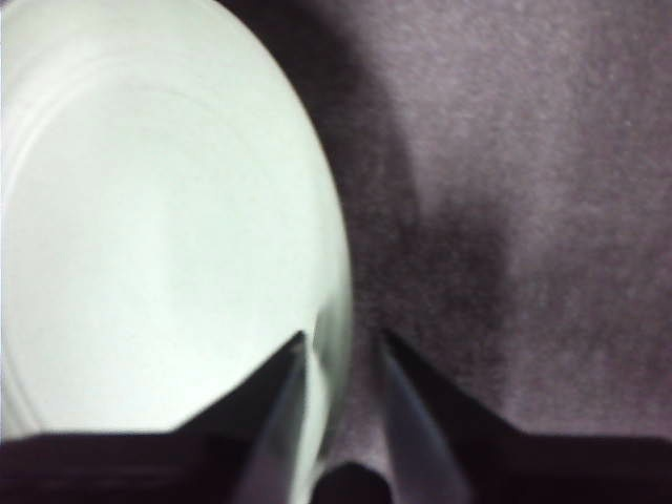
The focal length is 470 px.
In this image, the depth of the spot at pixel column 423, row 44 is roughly 13 centimetres.
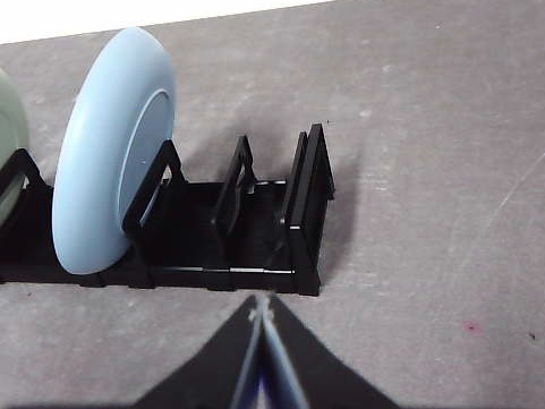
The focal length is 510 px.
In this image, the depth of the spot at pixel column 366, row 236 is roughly 43 centimetres.
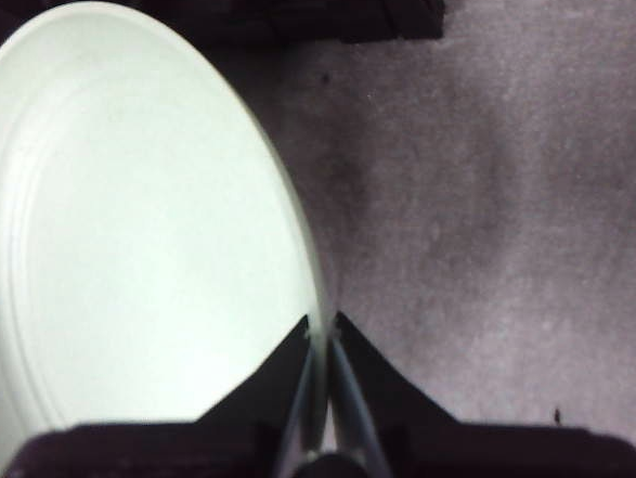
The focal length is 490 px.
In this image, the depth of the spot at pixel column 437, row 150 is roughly 20 centimetres.
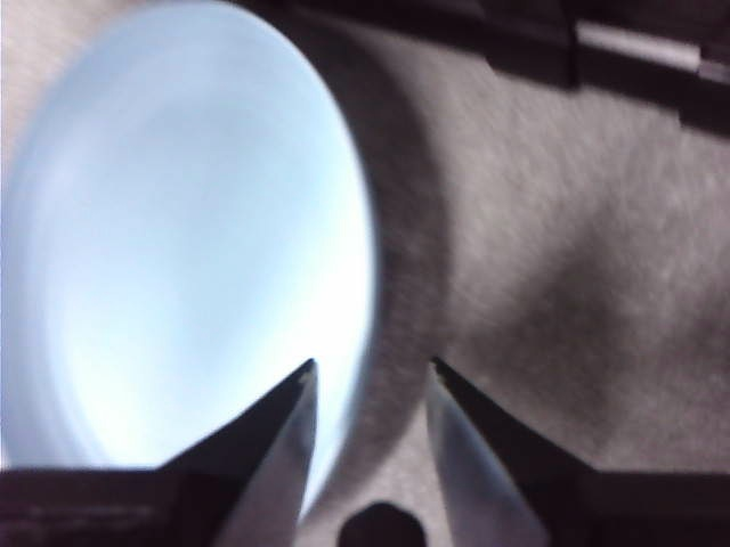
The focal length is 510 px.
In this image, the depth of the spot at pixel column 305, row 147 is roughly 16 centimetres.
